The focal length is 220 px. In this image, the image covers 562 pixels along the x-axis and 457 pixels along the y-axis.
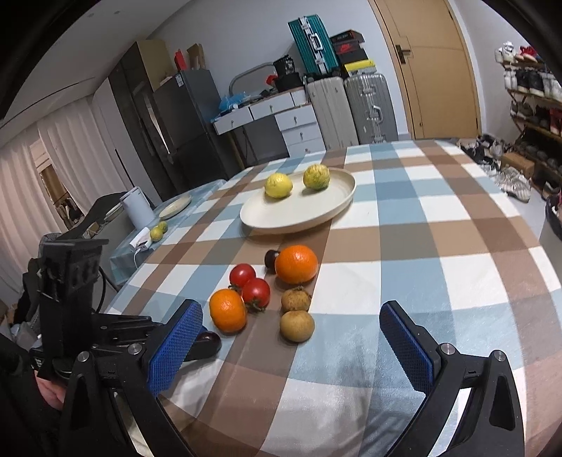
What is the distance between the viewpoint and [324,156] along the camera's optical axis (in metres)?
0.570

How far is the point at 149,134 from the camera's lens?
2093 mm

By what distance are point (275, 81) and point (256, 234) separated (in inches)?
74.93

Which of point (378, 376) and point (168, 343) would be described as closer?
point (168, 343)

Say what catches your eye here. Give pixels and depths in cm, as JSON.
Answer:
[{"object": "white kettle", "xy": [137, 210], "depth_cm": 98.1}, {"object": "small plate", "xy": [175, 207], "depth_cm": 96.5}, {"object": "longans", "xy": [297, 324], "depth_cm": 16.2}]

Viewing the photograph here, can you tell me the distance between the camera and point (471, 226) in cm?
19.8

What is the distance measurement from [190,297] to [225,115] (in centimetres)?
204.3

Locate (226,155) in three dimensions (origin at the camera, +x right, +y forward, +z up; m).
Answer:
(-0.712, 2.160, 0.965)

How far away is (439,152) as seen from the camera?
39.4 cm

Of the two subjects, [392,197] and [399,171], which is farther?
[399,171]

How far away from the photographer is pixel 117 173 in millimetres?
2470

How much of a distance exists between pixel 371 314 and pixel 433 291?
64mm

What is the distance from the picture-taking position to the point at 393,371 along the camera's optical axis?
125mm

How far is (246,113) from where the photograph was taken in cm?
171.1

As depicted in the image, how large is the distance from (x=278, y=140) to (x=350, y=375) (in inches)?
98.31

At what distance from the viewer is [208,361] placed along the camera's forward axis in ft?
0.583

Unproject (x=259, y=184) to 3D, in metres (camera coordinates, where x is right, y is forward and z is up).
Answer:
(-0.083, 0.549, 0.155)
